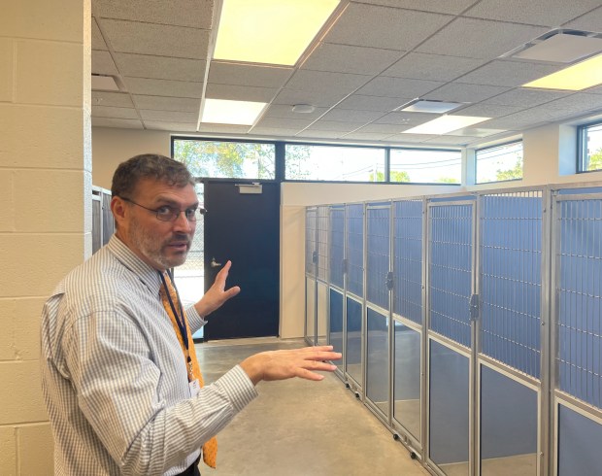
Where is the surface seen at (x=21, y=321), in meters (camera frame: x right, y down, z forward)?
(-0.96, 0.29, 1.53)

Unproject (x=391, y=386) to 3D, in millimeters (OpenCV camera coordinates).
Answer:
(695, 1133, 3385)

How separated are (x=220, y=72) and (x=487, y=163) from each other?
15.1 feet

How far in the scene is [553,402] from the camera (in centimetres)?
187

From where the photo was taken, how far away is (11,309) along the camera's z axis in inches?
59.7

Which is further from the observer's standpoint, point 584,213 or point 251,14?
point 251,14

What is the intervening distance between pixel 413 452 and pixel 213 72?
3.15 m

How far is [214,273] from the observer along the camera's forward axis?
19.3ft

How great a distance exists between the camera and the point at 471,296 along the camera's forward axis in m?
2.36

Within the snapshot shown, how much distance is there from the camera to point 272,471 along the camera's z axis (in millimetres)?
2902

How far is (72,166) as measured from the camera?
1.56 meters

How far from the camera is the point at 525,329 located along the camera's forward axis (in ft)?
6.63

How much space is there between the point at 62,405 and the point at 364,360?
3182 mm

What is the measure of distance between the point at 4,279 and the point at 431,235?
2278mm

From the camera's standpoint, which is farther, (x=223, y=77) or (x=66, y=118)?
(x=223, y=77)

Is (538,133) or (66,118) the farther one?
(538,133)

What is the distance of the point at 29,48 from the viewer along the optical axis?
151 cm

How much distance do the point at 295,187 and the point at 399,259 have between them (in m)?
2.97

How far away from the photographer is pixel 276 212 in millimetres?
6098

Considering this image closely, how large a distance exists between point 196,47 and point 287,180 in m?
3.42

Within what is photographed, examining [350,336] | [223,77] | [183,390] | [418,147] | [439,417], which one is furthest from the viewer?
[418,147]

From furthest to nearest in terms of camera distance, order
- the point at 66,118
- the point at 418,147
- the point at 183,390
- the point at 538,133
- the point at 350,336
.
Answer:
the point at 418,147 > the point at 538,133 > the point at 350,336 > the point at 66,118 > the point at 183,390

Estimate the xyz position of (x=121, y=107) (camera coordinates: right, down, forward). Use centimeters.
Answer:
(-180, -132, 446)
